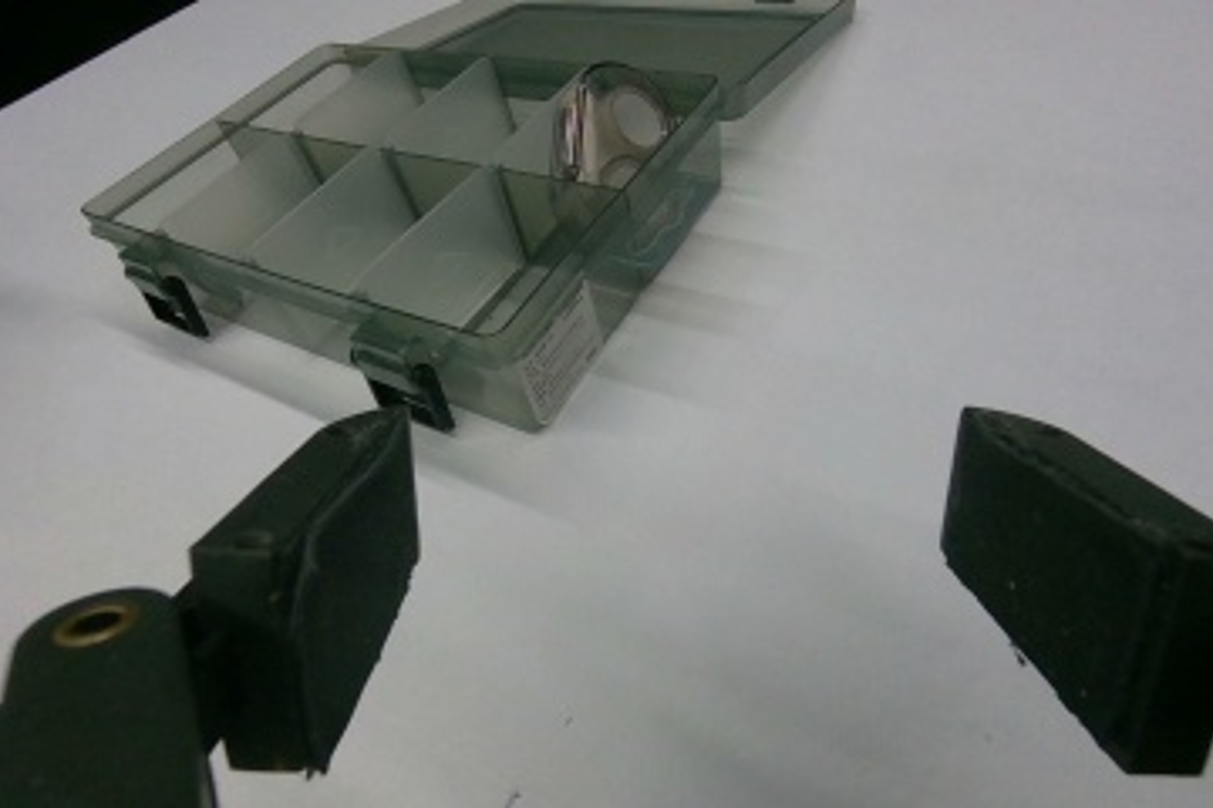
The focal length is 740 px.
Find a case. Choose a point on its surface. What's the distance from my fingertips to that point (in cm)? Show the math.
Where the fingertips would meet: pixel (676, 445), depth: about 11.2 cm
Case: pixel (470, 267), depth: about 23.3 cm
Ahead = object depth - fingertip depth = 23.3 - 11.2 = 12.1 cm
Right of the fingertips: about -5.6 cm
Down from the fingertips: about -5.0 cm
Distance = sqrt(ahead^2 + right^2 + down^2) = sqrt(12.1^2 + (-5.6)^2 + (-5.0)^2) = 14.2 cm
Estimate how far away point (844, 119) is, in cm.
28.4
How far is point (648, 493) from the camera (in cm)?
18.9
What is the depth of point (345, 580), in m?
0.07
